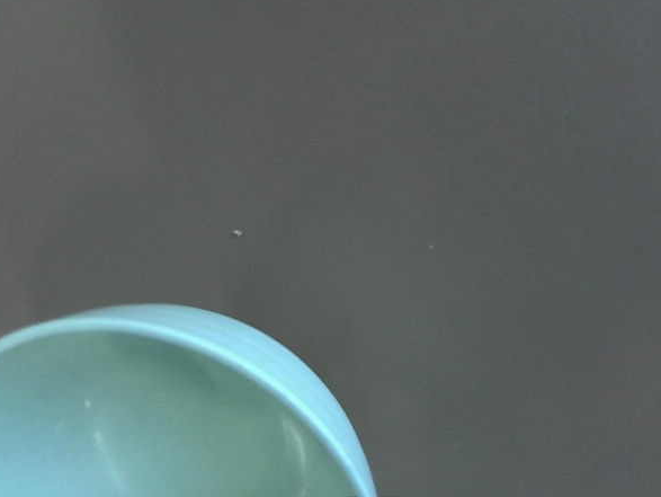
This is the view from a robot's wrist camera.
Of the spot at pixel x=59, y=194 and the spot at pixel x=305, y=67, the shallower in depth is the spot at pixel x=305, y=67.
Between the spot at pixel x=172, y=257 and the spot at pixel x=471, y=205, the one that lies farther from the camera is the spot at pixel x=172, y=257.
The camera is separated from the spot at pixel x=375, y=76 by 0.176 m.
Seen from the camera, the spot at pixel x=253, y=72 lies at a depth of 0.188 m.
